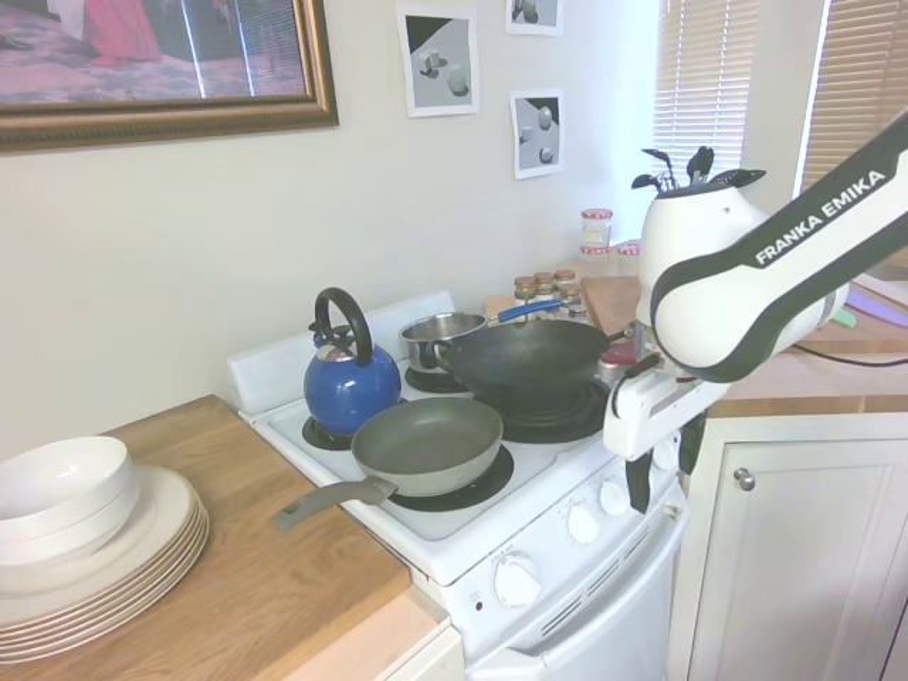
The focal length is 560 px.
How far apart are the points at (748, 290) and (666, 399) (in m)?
0.21
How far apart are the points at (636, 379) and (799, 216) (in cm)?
23.2
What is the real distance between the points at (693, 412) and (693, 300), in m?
0.24
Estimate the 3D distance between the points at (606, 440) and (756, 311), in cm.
22.9
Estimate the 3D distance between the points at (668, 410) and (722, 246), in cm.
17.9
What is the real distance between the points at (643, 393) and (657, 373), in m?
0.04
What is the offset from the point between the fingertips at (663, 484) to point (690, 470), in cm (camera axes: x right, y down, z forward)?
3.7, -1.4, 1.2
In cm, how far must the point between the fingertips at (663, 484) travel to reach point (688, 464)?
4.3
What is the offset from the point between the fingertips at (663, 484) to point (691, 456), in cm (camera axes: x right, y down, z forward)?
3.6, -3.3, 0.4
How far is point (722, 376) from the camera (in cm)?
42.6
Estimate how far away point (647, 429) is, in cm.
56.3
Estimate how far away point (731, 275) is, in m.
0.39
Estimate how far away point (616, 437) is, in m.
0.56
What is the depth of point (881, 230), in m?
0.32
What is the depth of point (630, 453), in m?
0.56
